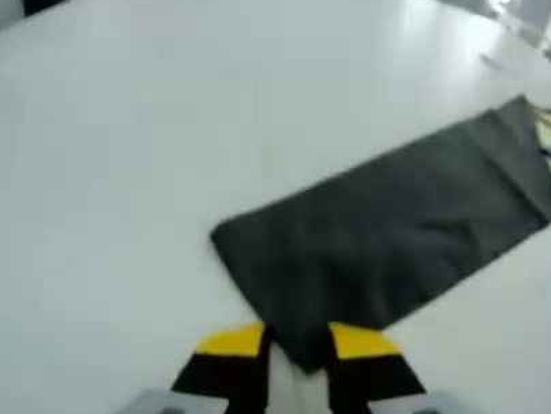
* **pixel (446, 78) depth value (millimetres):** 297
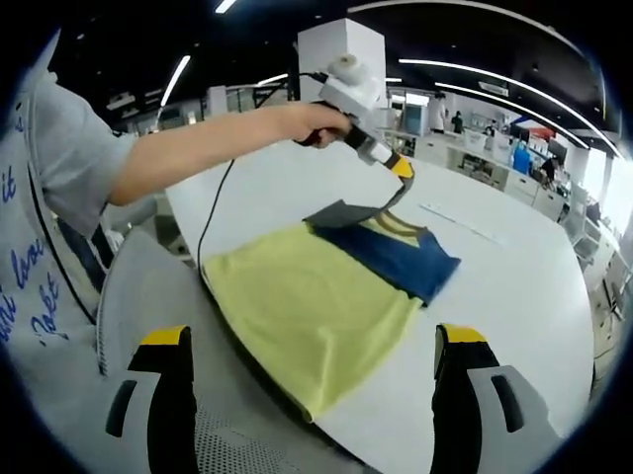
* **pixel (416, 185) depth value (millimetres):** 702
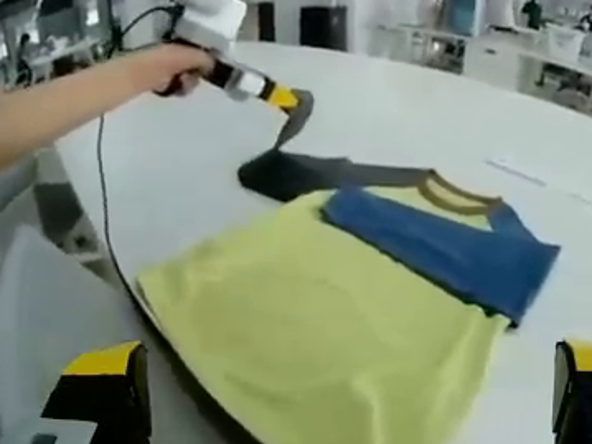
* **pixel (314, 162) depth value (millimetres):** 582
